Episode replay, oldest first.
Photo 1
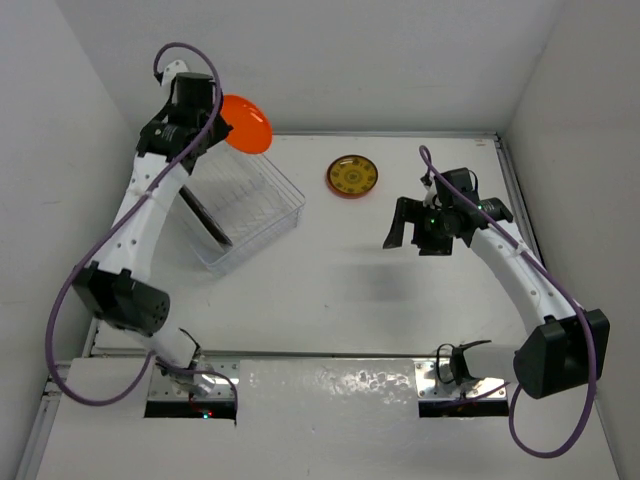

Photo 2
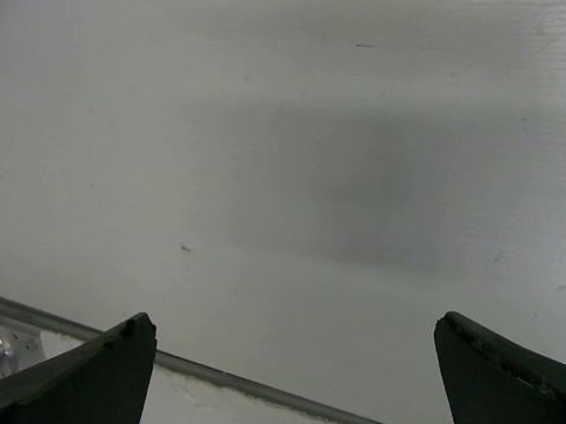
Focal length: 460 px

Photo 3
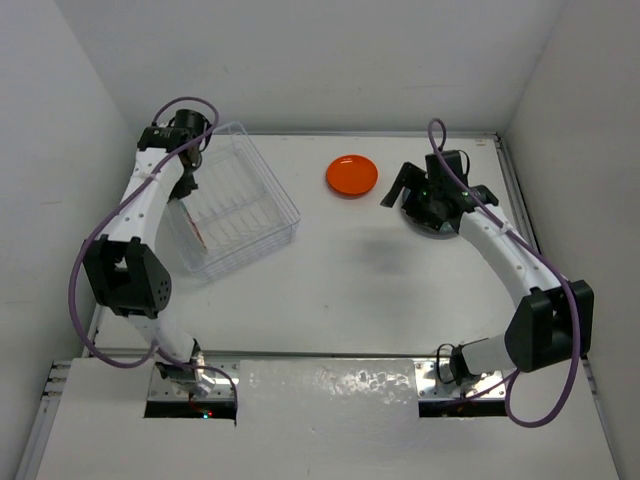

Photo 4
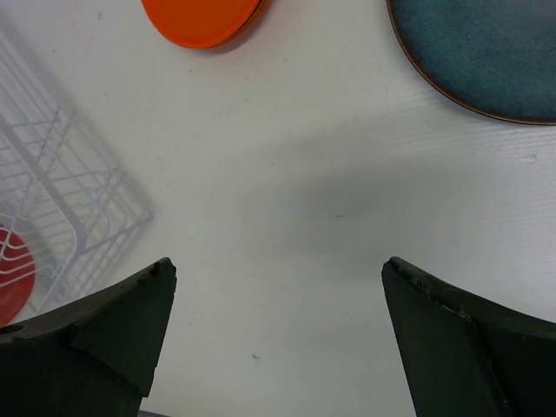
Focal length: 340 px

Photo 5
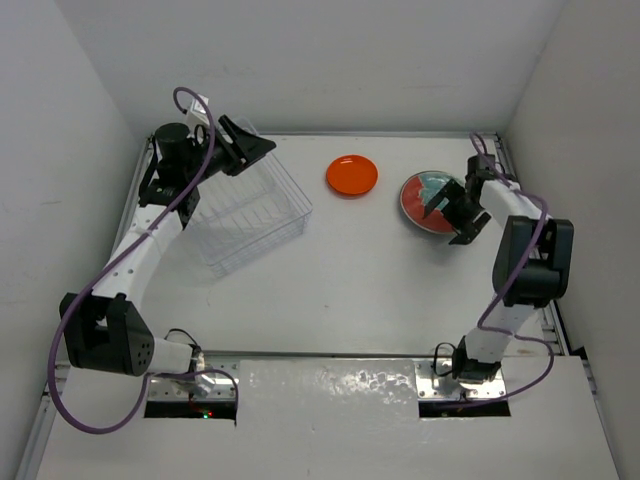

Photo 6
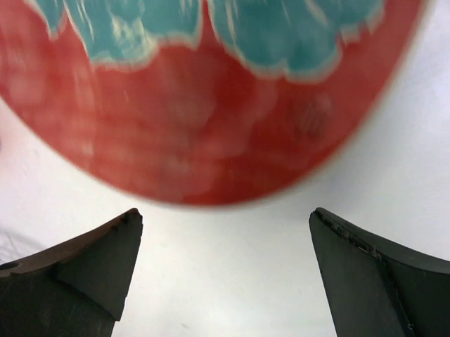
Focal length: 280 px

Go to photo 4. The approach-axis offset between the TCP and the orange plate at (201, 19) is 25.1 cm.
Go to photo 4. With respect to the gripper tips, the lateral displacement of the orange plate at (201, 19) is 6.9 cm left.
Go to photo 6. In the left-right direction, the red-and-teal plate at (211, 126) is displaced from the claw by 0.7 cm left.
